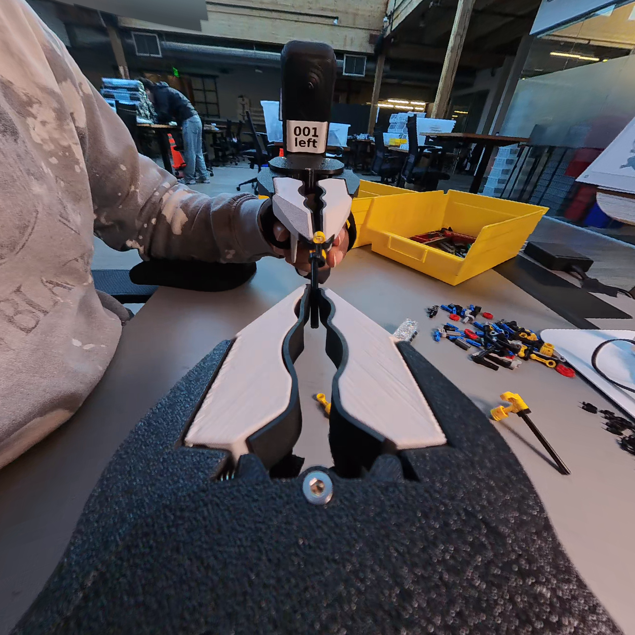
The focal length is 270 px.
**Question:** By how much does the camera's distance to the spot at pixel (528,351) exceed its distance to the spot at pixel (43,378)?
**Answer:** Around 0.116 metres.

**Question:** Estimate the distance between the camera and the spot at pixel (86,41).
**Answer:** Around 4.781 metres.

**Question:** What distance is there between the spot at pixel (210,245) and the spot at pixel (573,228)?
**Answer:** Around 5.032 metres.

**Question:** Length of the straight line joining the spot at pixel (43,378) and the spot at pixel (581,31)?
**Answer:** Around 6.512 metres.

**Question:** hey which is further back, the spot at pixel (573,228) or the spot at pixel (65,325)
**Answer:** The spot at pixel (573,228).

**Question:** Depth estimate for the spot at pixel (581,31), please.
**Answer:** Around 3.659 metres.

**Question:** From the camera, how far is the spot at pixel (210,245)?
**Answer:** Around 0.388 metres.

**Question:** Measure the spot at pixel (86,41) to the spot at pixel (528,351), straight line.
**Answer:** Around 8.012 metres.

